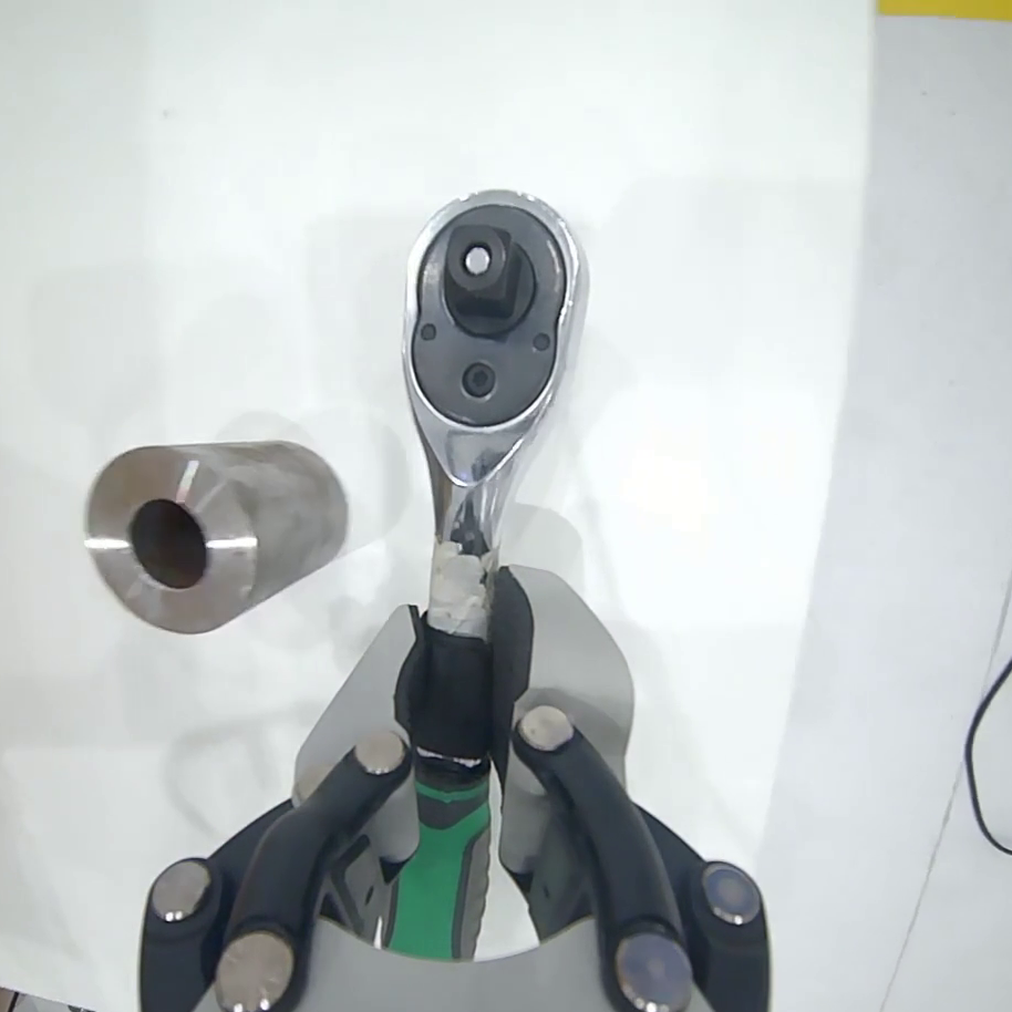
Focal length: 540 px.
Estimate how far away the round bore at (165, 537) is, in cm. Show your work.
Actual size ≈ 1.9 cm
Edges: (148, 502), (190, 586)
Size in pixels = √((190 − 148)² + (586 − 502)²) = 94 px
Distance = focal length × actual size ÷ size in pixels = 540 × 1.9 ÷ 94 = 10.9 cm
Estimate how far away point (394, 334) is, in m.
0.13
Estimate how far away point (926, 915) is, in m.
0.78
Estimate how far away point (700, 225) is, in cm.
11.8
